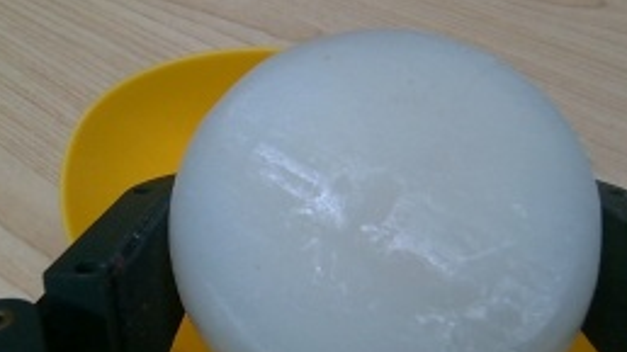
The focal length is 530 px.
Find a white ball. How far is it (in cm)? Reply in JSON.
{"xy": [387, 202], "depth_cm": 7.1}
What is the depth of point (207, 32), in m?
0.194
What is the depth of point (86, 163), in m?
0.111
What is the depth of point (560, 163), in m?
0.076
